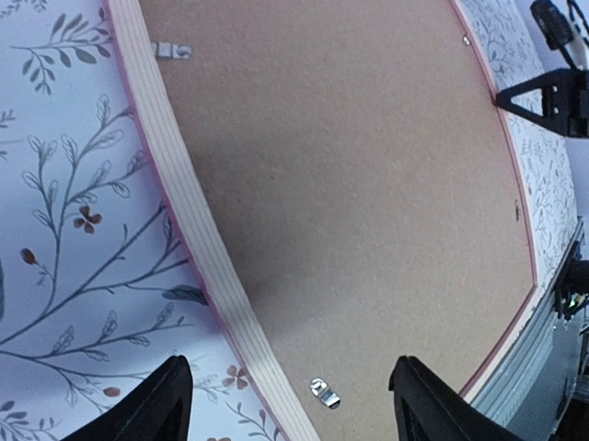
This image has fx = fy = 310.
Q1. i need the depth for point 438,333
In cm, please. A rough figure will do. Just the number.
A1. 20

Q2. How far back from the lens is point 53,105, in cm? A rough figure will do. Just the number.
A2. 11

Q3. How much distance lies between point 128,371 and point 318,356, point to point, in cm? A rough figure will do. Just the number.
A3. 10

